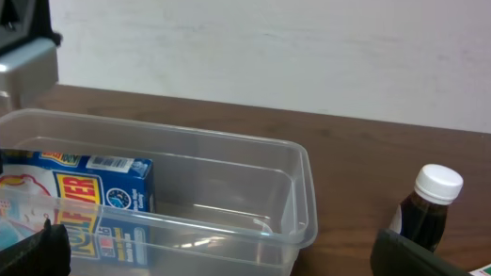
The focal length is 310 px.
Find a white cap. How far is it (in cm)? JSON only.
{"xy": [439, 182], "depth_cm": 23.8}
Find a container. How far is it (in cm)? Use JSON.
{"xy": [215, 254], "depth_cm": 21.7}
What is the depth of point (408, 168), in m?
0.45
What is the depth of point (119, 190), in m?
0.23
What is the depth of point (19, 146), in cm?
30.8
